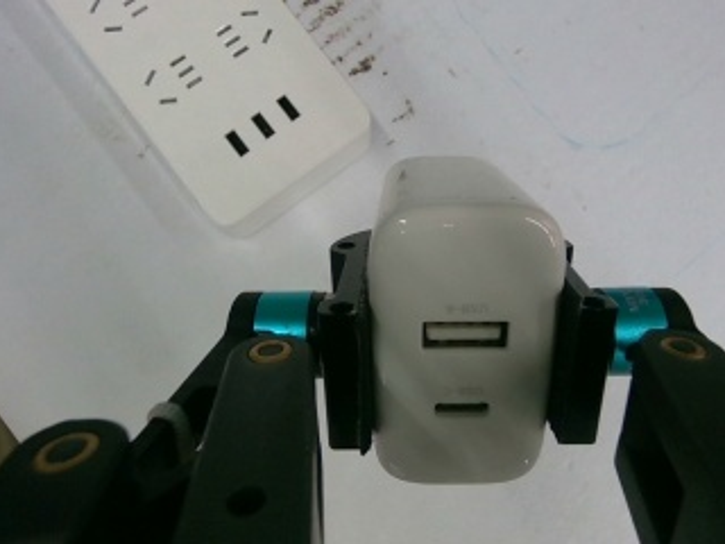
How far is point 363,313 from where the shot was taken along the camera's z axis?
8.6 centimetres

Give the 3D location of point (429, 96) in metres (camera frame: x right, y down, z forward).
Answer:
(0.036, -0.093, 0.258)

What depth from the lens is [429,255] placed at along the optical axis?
82 mm

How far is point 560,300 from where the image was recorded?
8.5 cm

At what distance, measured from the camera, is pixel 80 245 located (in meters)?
0.247

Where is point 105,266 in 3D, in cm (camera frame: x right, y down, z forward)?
(-12.3, -0.3, 24.6)

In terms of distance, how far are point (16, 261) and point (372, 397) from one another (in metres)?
0.227

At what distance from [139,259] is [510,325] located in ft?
0.691

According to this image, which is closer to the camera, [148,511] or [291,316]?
[148,511]

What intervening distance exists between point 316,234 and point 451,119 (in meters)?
0.094

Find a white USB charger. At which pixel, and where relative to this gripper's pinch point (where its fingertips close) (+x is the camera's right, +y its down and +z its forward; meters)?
[467,325], offset (0.002, 0.003, -0.026)

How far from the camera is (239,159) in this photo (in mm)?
223

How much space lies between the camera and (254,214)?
226 millimetres

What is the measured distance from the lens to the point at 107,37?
0.750 ft

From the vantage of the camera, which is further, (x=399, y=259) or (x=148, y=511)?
(x=399, y=259)

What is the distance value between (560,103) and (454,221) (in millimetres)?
218

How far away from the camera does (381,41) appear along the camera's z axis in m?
0.261

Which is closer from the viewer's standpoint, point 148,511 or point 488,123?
point 148,511
